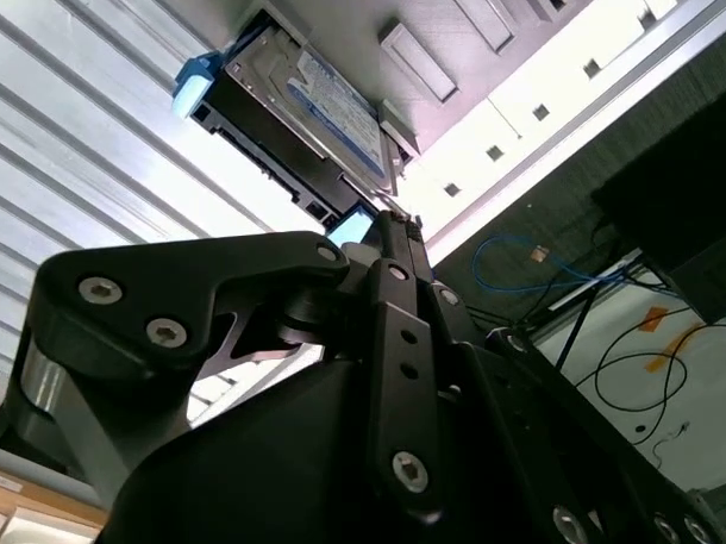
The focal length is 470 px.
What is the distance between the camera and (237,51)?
18.5 centimetres

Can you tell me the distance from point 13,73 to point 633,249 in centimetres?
120.3

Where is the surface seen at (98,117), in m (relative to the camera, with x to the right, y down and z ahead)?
(-0.179, -0.104, 0.313)

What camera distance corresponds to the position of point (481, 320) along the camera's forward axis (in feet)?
4.880

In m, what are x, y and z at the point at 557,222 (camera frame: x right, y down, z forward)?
(0.539, -0.138, 1.303)

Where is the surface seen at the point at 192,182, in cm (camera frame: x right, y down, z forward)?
(-12.5, -6.5, 34.1)

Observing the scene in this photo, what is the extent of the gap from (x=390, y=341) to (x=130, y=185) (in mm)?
316

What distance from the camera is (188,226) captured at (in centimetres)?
36.2

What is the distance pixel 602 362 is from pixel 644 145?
2.171 feet

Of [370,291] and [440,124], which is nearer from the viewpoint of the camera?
[370,291]

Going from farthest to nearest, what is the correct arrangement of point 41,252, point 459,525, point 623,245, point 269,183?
point 623,245, point 41,252, point 269,183, point 459,525

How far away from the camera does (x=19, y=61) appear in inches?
11.49

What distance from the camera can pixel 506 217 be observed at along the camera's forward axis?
129.0 centimetres

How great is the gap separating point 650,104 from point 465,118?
1.056 meters

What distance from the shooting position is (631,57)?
0.301m

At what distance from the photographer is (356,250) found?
0.135m

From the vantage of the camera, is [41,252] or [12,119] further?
[41,252]

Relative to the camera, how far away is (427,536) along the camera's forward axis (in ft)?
0.202

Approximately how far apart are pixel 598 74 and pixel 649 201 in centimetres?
97.4

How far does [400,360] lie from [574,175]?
4.226ft

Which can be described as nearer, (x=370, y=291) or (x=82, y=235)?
(x=370, y=291)

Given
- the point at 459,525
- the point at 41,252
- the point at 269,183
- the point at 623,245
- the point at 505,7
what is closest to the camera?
the point at 459,525

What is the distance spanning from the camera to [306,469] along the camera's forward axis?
67mm
